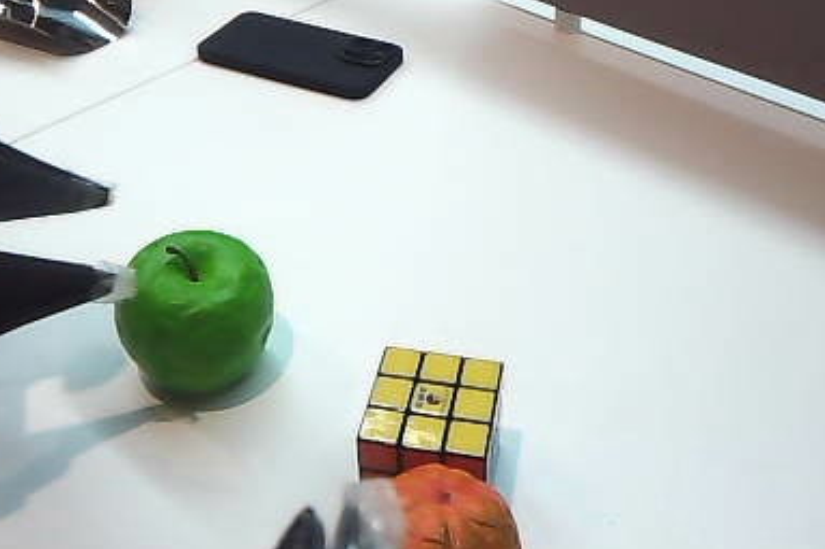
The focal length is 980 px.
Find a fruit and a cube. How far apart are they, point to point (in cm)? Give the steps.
Fruit: at (194, 321), depth: about 48.0 cm
Cube: at (436, 401), depth: about 44.0 cm
Offset in the image plane: about 12.1 cm
Depth offset = 48.0 - 44.0 = 4.0 cm
Distance = sqrt(offset in the image plane^2 + depth offset^2) = sqrt(12.1^2 + 4.0^2) = 12.7 cm
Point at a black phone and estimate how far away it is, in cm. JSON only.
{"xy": [281, 50], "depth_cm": 81.1}
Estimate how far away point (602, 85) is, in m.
0.778
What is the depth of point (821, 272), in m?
0.592
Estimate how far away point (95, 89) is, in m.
0.783
